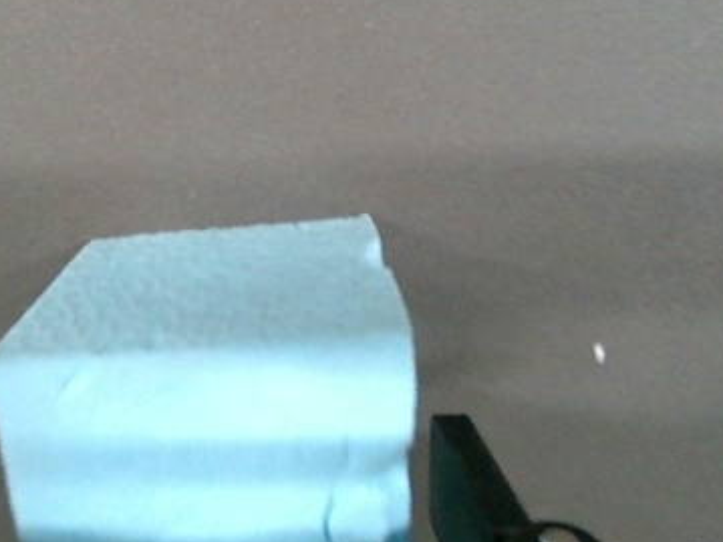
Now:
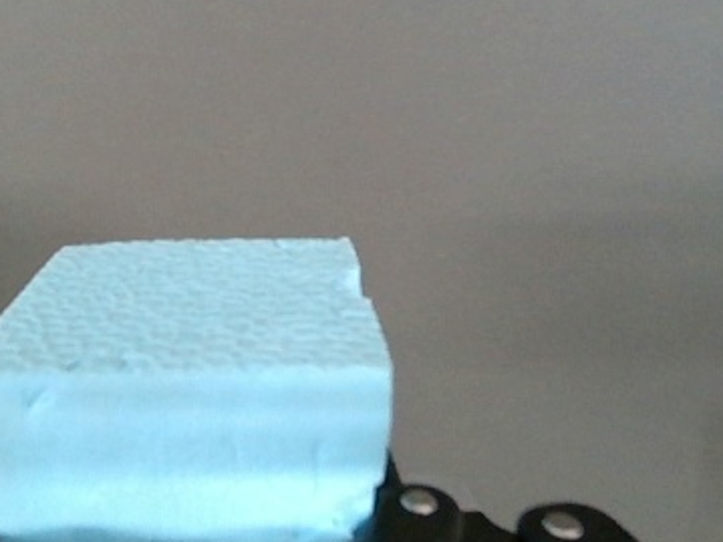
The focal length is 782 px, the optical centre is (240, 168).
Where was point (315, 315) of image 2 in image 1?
moved
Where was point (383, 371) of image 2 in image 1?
moved
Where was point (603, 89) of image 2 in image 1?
out of view
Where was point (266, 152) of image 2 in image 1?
[480, 62]
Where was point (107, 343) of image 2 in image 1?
moved
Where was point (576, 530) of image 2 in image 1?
on the gripper
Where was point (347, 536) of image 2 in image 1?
moved
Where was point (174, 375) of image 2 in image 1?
moved
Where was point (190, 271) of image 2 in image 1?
moved
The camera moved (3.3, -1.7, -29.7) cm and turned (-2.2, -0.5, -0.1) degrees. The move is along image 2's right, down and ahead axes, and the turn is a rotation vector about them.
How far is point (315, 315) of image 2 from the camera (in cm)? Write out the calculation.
Match in image 1: it moved, so can't triangulate
Depth ≈ 12.3 cm
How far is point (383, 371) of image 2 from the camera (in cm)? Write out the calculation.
Match in image 1: it moved, so can't triangulate
Depth ≈ 10.6 cm
